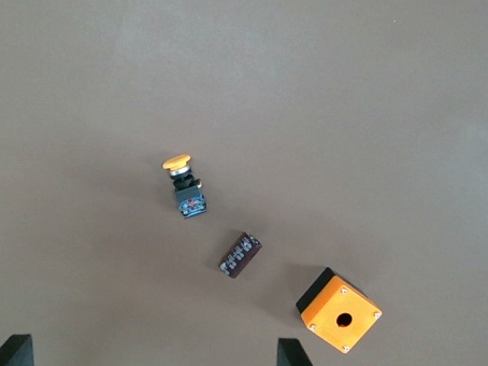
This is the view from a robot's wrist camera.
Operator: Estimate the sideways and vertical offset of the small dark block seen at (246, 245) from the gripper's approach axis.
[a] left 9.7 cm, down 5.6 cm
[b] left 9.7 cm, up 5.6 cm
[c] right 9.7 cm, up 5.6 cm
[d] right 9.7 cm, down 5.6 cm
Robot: d
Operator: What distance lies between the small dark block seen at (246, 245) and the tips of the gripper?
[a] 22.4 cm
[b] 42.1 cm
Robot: b
